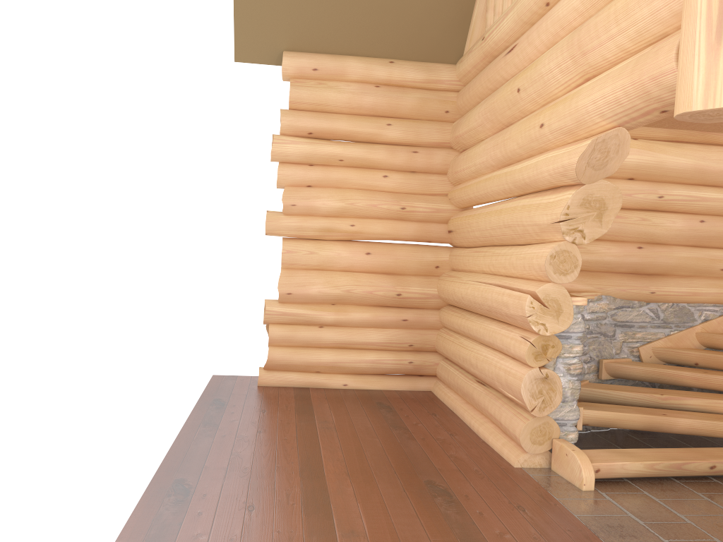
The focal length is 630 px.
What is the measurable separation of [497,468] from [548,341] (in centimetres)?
118

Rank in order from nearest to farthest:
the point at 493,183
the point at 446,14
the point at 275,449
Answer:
1. the point at 275,449
2. the point at 493,183
3. the point at 446,14

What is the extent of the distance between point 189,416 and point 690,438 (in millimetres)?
5324

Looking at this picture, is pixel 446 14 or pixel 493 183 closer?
pixel 493 183

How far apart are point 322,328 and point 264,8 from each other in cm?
412

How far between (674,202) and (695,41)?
4030mm

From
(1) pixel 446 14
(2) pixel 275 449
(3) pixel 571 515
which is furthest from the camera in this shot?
(1) pixel 446 14

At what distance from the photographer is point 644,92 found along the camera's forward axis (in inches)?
151

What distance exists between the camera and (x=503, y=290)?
5.92 meters

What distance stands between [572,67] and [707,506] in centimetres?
352

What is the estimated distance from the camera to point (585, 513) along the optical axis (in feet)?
14.8

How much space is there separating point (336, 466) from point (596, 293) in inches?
135

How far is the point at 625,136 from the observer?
14.5 feet

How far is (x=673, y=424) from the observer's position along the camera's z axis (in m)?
5.69

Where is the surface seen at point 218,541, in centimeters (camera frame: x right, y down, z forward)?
(-86, 164, 379)

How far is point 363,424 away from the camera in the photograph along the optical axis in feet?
21.7

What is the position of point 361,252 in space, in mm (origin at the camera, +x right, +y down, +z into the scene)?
(5, -249, 8332)

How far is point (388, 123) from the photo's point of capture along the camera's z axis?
8.22 meters

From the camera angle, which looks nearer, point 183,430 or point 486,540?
point 486,540

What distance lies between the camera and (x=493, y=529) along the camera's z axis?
13.6 ft

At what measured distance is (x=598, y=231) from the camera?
203 inches

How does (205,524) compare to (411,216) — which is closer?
(205,524)

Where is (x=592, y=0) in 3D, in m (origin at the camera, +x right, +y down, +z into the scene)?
(1.74, -2.04, 4.71)
